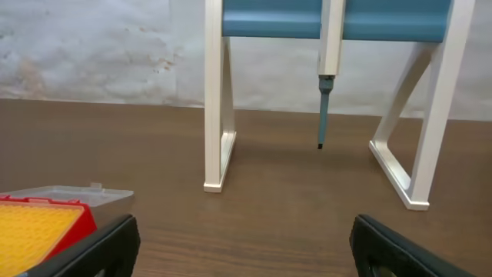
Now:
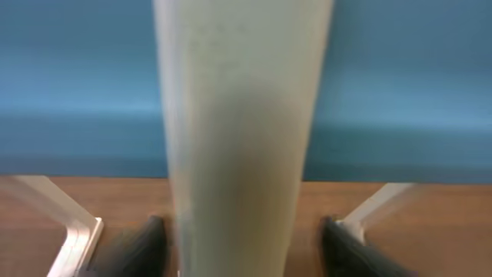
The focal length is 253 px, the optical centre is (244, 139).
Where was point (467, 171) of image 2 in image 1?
[397, 33]
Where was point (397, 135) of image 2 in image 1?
[376, 23]
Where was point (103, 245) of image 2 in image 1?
[240, 142]
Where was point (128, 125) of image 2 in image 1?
[314, 21]
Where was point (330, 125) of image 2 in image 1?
[359, 21]
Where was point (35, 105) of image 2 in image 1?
[296, 17]
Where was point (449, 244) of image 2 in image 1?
[454, 158]
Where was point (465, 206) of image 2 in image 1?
[472, 145]
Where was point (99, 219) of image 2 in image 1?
[235, 133]
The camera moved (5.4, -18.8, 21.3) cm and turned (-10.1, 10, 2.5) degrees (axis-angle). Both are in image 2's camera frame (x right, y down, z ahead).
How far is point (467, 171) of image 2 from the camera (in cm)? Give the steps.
Same point in image 1: (397, 33)
Lens distortion: small
Without the rotation = (397, 33) rotated by (10.1, -10, -2.5) degrees = (347, -18)
Disparity in y = -18 - 171 = -189 px
Pixels from centre = -18 - 139 = -157 px
Depth = (focal length × move down - pixels from centre × move ahead) / disparity = (253 × (-18.8) - (-157) × 21.3) / (-189) = (-4756.4 - (-3344.1)) / (-189) = -1412.3 / (-189) = 7.5 cm
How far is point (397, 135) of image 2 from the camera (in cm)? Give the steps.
Same point in image 1: (376, 23)
Lens distortion: small
Without the rotation = (376, 23) rotated by (10.1, -10, -2.5) degrees = (328, -30)
Disparity in y = -30 - 135 = -165 px
Pixels from centre = -30 - 139 = -169 px
Depth = (focal length × move down - pixels from centre × move ahead) / disparity = (253 × (-18.8) - (-169) × 21.3) / (-165) = (-4756.4 - (-3599.7)) / (-165) = -1156.7 / (-165) = 7.0 cm
